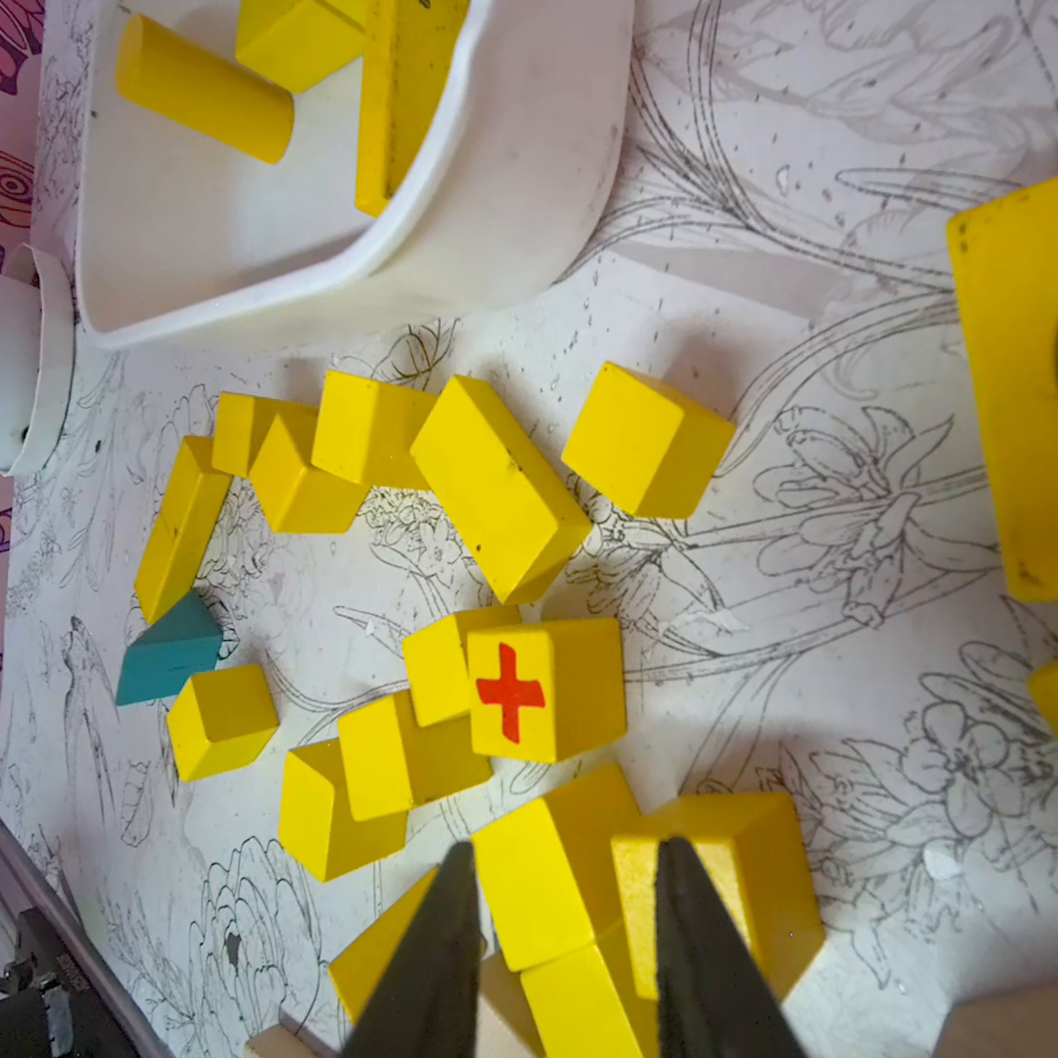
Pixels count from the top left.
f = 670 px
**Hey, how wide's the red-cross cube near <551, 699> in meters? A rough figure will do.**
0.04m

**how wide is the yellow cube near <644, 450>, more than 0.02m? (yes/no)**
yes

